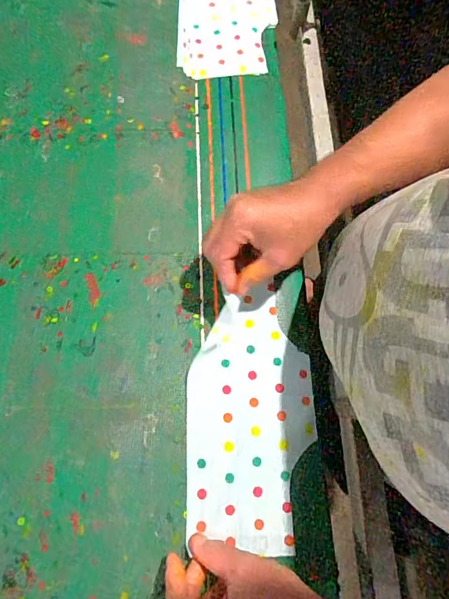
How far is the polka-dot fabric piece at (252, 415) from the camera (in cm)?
41.5
